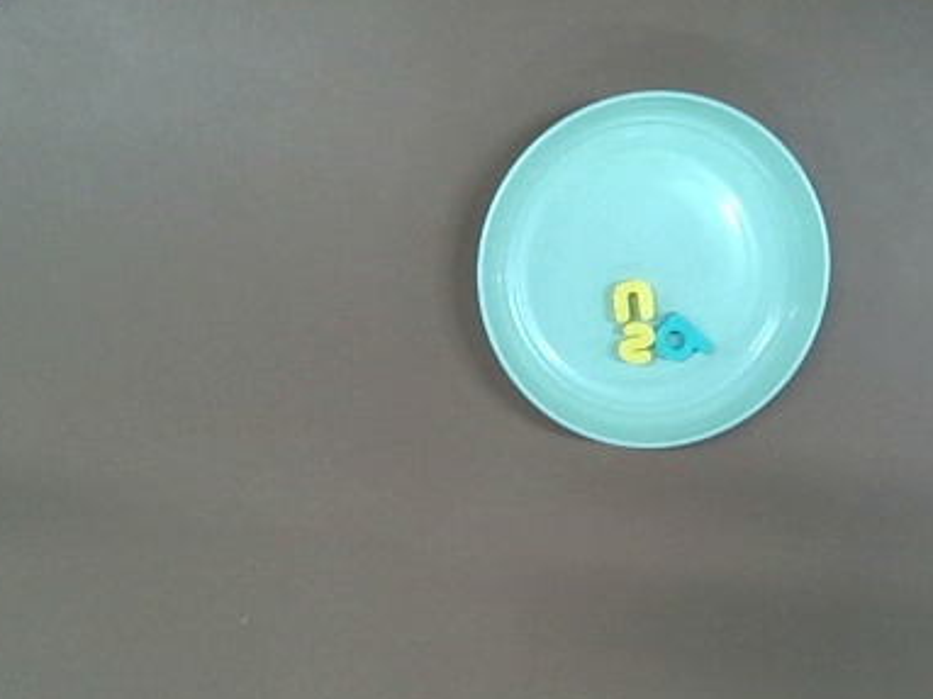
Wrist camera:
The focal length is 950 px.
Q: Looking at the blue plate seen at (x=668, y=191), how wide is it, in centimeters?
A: 19.7 cm wide.
